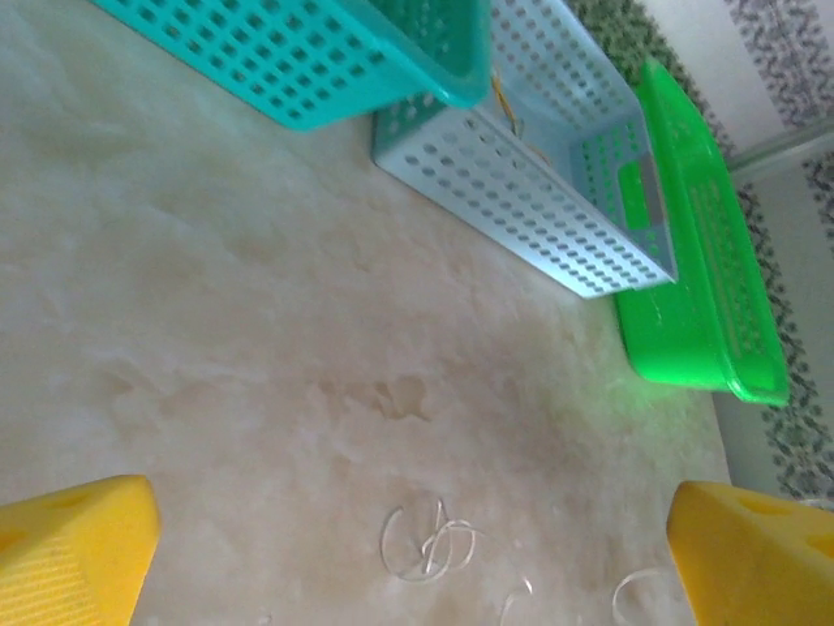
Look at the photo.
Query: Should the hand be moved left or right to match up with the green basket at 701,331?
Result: right
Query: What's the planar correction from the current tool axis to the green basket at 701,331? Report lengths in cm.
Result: right: 25.6 cm / down: 13.7 cm
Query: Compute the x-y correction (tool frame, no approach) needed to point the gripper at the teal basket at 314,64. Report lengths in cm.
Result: left: 4.3 cm / up: 7.3 cm
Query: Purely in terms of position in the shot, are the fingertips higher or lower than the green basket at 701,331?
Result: lower
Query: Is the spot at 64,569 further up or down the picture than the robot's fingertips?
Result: down
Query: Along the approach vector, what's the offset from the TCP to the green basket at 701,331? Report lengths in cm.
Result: 33.1 cm
